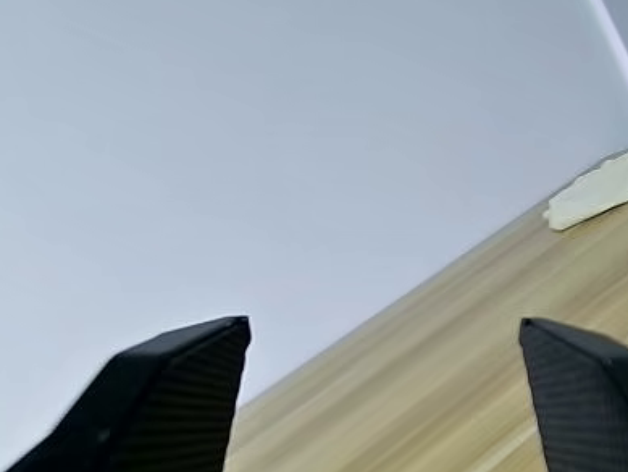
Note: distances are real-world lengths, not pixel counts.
What's the spatial distance between point (110, 372) and point (514, 84)? Roughly is fine.

~762mm.

Point (407, 406) closer than 260mm to the lens? Write 1 for yes and 0 for no.

0

Determine whether point (89, 296) or point (380, 429) is closer to the camera.

Point (380, 429).

Is point (517, 458) set back farther from the camera than point (514, 84)? Write 1 for yes and 0 for no.

0

Which is closer to where the photo was taken from, point (598, 18) or point (110, 372)?

Point (110, 372).

Judging from the image, how far is point (598, 18) from point (517, 458)? Roughly is fine.

~762mm.

how far apart point (407, 406) and point (89, 296)
Roughly is fine.

~394mm.

